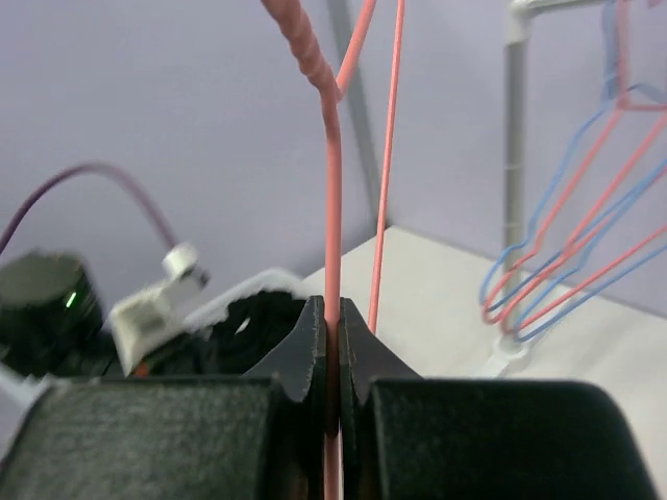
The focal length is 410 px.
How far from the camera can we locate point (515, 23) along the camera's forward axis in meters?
0.400

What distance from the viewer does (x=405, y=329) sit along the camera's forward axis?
774 mm

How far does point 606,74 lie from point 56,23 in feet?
2.667

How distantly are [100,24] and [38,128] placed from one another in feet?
0.643

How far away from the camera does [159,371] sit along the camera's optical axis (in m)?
0.291

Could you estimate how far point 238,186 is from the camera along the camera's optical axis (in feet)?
2.896

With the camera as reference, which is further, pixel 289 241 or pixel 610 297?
pixel 289 241

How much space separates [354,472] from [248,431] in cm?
3.5

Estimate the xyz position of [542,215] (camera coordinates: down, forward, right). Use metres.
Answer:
(-0.073, 0.746, 0.377)

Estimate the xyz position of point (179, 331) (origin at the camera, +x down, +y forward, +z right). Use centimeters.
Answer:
(5.9, 31.3, -12.1)

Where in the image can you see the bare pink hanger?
(330,209)

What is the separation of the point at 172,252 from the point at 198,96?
0.582 meters

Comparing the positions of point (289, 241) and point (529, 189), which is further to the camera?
point (289, 241)

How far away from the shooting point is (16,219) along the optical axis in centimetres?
65.6

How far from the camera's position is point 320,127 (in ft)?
3.138

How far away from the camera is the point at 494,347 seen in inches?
25.75

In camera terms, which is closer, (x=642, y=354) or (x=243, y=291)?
(x=642, y=354)

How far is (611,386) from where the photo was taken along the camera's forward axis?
56.5 centimetres
